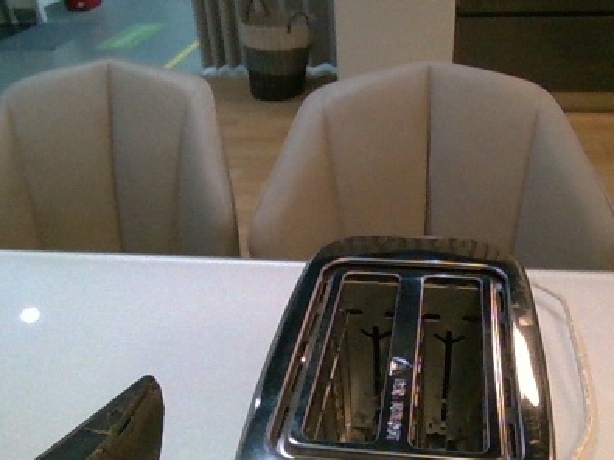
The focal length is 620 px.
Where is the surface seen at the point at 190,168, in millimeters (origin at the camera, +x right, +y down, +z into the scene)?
(-168, -88, 931)

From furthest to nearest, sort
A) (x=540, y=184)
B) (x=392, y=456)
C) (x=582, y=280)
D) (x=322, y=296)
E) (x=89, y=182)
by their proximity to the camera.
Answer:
1. (x=89, y=182)
2. (x=540, y=184)
3. (x=582, y=280)
4. (x=322, y=296)
5. (x=392, y=456)

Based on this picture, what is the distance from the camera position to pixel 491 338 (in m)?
0.34

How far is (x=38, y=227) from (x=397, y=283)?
0.81 meters

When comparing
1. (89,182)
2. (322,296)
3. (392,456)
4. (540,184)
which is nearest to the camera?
(392,456)

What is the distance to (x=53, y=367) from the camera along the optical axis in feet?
2.11

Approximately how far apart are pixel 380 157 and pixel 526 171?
20.5cm

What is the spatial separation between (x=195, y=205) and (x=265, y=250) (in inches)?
6.17

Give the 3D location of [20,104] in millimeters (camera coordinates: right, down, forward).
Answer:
(-436, -190, 1001)

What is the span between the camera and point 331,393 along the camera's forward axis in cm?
34.1

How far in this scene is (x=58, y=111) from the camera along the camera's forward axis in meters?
1.00

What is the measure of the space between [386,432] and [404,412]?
17mm

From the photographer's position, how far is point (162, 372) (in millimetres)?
627

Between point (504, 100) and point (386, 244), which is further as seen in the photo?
point (504, 100)

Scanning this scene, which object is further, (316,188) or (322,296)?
(316,188)

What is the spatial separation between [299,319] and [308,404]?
0.07m

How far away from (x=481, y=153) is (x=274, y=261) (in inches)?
12.87

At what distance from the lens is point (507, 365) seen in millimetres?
326

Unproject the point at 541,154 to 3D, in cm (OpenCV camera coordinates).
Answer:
(32.0, -10.3, 82.4)

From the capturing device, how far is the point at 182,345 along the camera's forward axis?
66.3cm

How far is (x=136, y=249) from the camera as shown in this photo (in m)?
1.04

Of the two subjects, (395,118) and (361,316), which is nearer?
(361,316)

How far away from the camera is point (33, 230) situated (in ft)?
3.41
